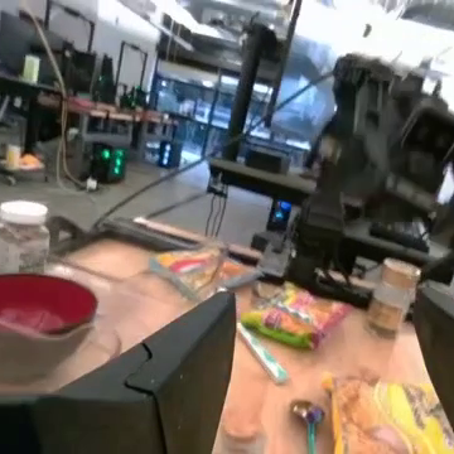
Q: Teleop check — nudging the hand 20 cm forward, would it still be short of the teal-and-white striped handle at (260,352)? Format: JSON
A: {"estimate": true}
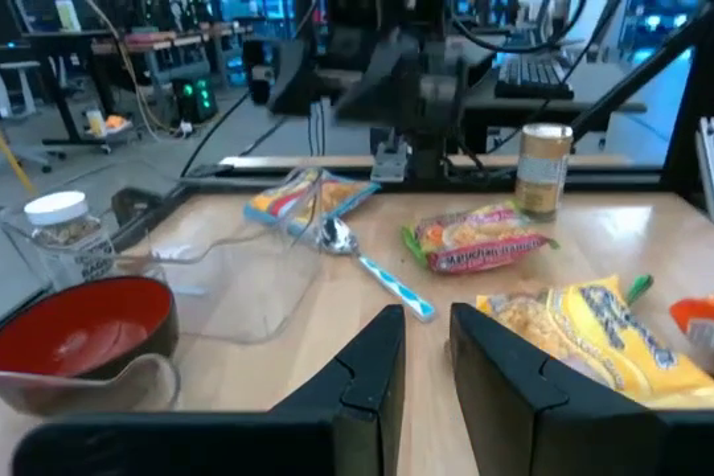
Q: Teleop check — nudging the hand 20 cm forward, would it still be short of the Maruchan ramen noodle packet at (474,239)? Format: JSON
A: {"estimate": true}
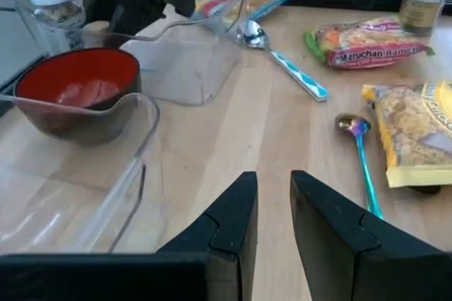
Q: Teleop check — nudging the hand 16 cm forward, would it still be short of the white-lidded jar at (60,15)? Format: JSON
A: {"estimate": true}
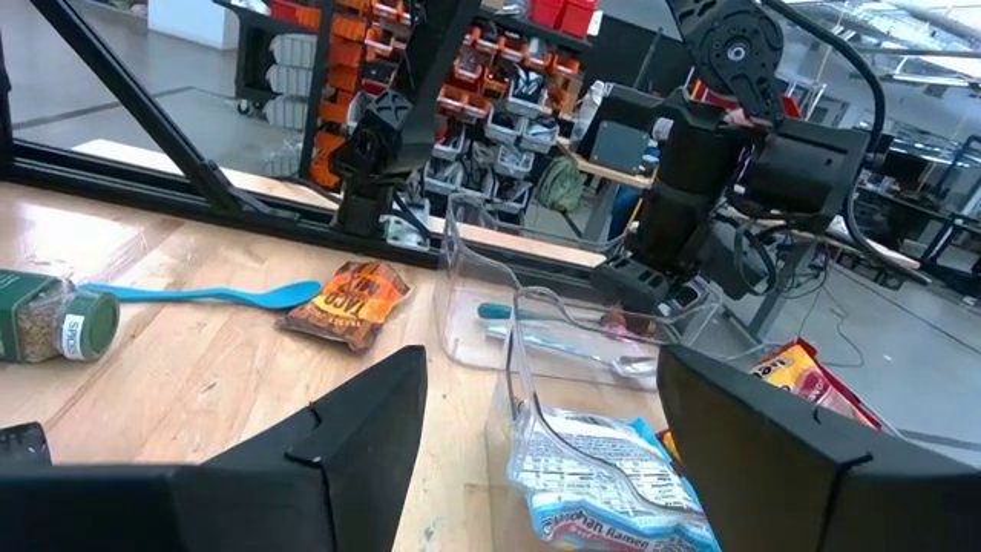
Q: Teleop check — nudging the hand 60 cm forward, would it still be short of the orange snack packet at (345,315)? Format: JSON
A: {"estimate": false}
